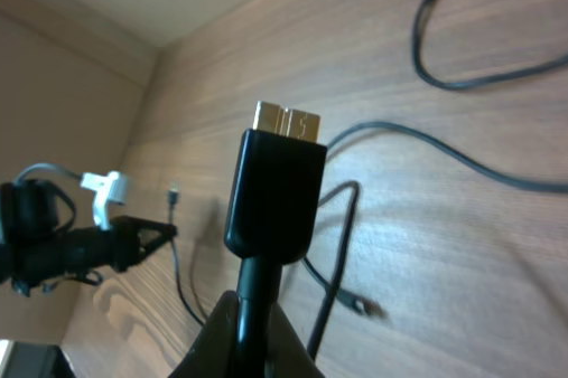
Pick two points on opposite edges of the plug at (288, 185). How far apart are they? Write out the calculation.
True size ≈ 2.0 cm
Edges: (235, 177), (320, 191)
Size in the image = √((320 − 235)² + (191 − 177)²) = 86 px
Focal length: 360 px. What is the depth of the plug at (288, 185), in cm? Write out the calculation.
Depth = focal length × true size ÷ size in the image = 360 × 2.0 ÷ 86 = 8.4 cm
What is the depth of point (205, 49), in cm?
75.4
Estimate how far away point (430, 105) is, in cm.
33.3
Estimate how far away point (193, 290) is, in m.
0.522
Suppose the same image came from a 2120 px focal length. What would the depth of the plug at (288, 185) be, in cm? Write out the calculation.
Depth = focal length × true size ÷ size in the image = 2120 × 2.0 ÷ 86 = 49.3 cm
